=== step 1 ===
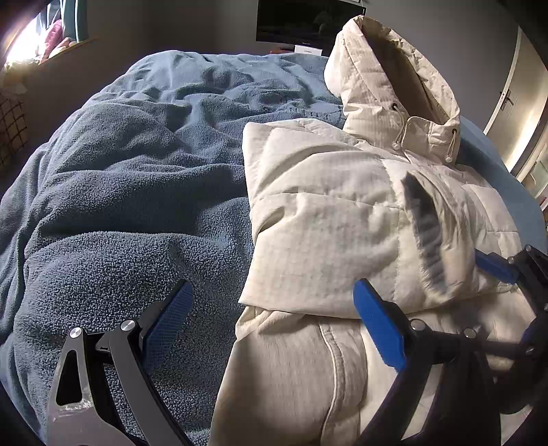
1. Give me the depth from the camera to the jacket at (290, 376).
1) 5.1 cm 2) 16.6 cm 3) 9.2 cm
3
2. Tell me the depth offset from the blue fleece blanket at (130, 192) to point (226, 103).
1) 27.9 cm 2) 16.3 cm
2
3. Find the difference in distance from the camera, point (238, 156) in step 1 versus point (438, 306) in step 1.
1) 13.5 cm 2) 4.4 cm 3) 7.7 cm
1
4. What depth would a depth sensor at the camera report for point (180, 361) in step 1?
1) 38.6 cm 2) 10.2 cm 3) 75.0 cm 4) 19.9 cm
2
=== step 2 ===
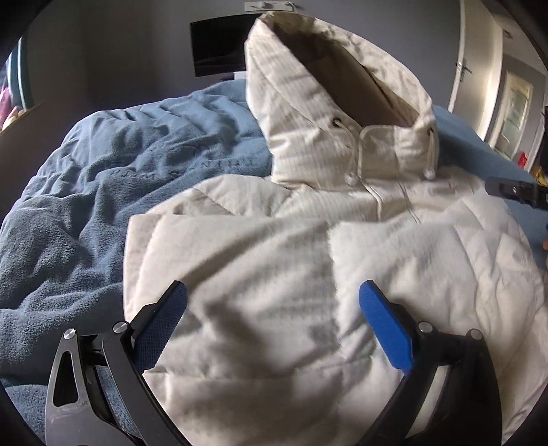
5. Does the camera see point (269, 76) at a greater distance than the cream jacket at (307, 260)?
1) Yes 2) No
1
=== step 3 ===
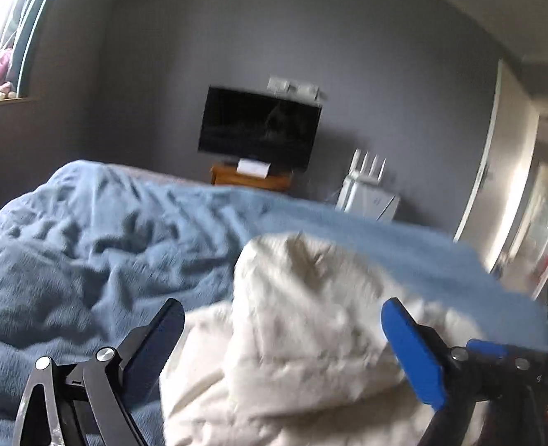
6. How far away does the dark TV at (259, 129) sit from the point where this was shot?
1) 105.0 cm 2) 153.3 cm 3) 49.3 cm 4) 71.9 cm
2
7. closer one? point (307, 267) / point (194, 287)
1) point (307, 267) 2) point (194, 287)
1
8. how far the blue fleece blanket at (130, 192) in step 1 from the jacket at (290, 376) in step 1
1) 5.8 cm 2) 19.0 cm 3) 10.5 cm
2
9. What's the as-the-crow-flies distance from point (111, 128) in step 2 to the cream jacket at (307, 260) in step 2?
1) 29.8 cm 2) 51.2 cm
2
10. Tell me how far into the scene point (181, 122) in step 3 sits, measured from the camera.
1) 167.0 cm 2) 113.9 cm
1
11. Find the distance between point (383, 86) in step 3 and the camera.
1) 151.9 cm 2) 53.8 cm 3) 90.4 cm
1
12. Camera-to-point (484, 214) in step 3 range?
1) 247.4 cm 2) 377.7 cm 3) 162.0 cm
3
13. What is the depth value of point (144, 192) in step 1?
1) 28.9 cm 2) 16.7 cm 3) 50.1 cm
2
